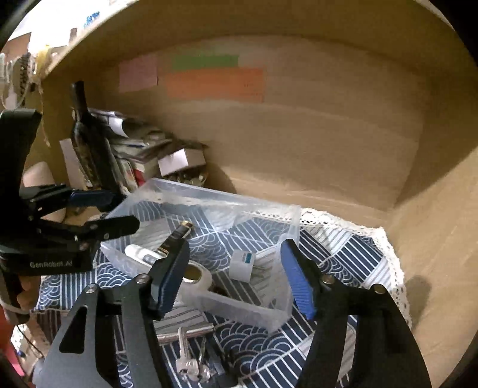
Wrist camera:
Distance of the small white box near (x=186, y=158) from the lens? About 32.9 cm.
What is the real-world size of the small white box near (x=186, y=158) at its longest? About 9.5 cm.
